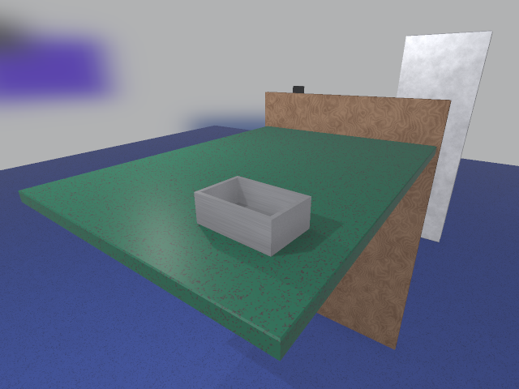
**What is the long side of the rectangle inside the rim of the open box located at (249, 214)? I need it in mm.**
144

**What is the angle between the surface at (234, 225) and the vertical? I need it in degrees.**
0

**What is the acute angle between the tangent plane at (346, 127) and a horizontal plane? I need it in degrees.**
90

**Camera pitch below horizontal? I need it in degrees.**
23

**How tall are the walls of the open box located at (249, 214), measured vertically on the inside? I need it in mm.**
50

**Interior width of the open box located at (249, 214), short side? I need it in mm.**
88

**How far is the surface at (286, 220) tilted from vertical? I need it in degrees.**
0

